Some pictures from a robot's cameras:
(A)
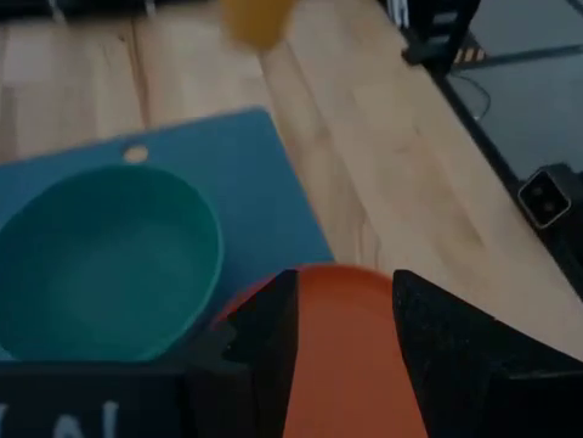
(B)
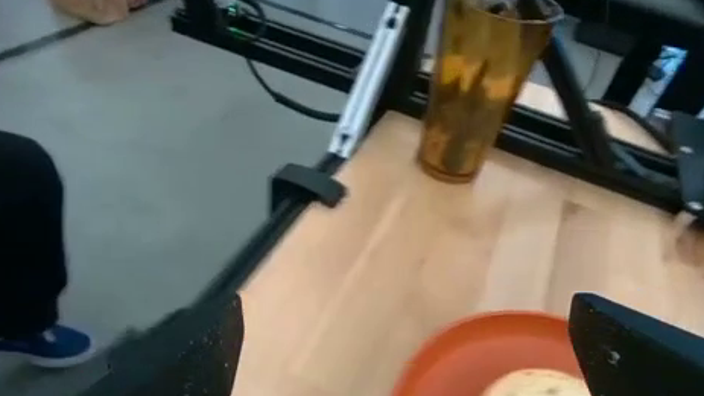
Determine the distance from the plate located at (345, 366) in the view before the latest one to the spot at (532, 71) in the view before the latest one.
2160 mm.
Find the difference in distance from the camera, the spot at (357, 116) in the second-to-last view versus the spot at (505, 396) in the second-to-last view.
389 mm.
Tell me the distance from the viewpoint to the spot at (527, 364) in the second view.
287 mm.
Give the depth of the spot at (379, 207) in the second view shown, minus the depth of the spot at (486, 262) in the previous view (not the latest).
77 mm.
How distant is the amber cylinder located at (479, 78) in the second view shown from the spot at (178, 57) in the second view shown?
2263 mm.
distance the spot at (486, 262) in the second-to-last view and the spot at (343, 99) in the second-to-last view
241 mm.
